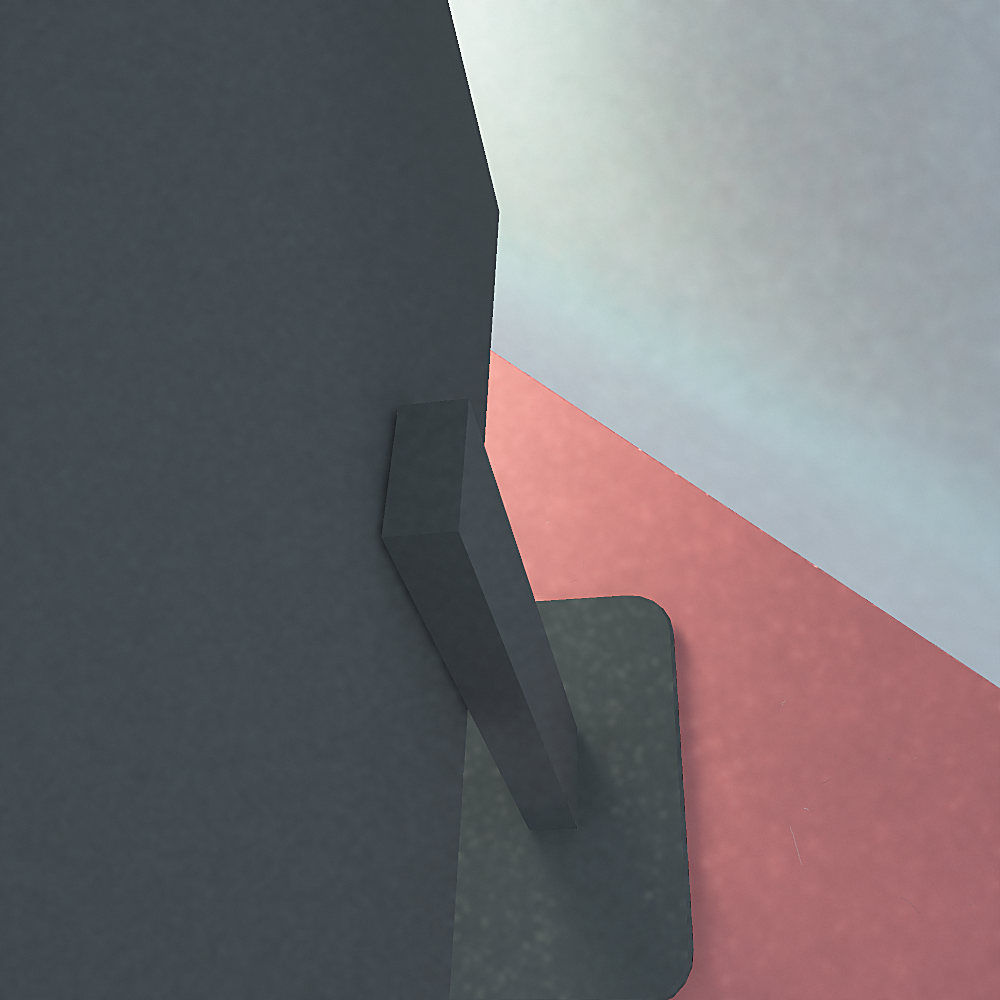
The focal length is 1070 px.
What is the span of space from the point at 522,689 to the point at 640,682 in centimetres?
18.0

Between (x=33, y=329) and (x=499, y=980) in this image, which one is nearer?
(x=33, y=329)

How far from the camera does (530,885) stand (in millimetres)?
531

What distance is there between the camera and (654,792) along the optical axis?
54.7 centimetres

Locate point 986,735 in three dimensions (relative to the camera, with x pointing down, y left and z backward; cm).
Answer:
(12.0, -24.7, -54.1)

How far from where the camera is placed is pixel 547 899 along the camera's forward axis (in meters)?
0.53

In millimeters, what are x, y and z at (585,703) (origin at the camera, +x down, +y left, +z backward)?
(111, -47, -583)

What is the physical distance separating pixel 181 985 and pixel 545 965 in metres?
0.35

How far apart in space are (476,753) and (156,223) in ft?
1.38

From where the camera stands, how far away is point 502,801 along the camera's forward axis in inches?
22.03

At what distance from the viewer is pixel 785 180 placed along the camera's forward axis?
0.55 m

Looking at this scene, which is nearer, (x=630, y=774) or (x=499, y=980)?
(x=499, y=980)

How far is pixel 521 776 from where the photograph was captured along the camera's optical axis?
490mm

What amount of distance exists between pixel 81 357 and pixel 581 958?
0.42 meters

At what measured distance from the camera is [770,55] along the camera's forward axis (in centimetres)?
50.5

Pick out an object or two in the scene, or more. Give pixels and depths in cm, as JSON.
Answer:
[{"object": "monitor", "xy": [291, 544], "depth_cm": 26.5}]

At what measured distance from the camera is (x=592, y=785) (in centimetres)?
55.5

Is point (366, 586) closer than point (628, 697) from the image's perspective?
Yes
